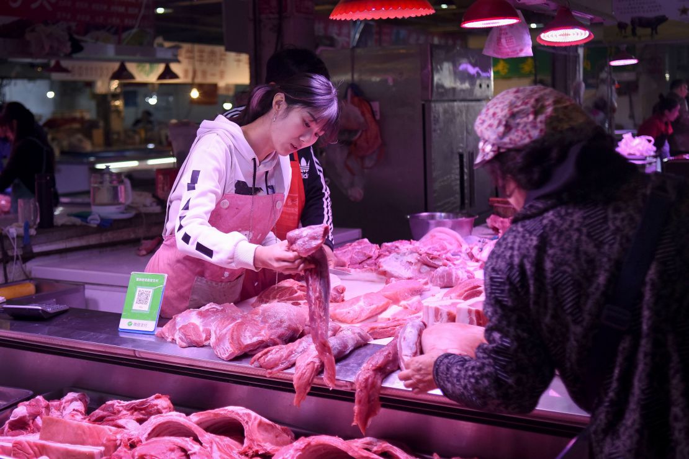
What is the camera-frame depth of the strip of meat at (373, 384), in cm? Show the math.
Edge pixels: (397, 334), (353, 426)
Real span parallel to the image plane ≈ 31.3 cm
Span in the image = √((397 - 353)² + (426 - 334)²) = 102 px
Focal length ≈ 720 px
Distance = focal length · real span / span in the image = 720 · 31.3 / 102 = 220.9 cm
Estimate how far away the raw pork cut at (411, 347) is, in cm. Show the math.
Edge pixels: (412, 320), (404, 368)
Real span parallel to the image plane ≈ 16.0 cm
Span in the image = √((412 - 404)² + (368 - 320)²) = 49 px
Distance = focal length · real span / span in the image = 720 · 16.0 / 49 = 235.1 cm
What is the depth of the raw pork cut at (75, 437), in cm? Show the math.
Edge pixels: (41, 427), (118, 443)
Real span parallel to the image plane ≈ 26.7 cm
Span in the image = √((118 - 41)² + (443 - 427)²) = 79 px
Distance = focal length · real span / span in the image = 720 · 26.7 / 79 = 243.3 cm
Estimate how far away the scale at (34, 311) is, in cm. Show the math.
Edge pixels: (0, 310), (67, 310)
Real span parallel to the image plane ≈ 29.6 cm
Span in the image = 67 - 0 = 67 px
Distance = focal length · real span / span in the image = 720 · 29.6 / 67 = 318.1 cm
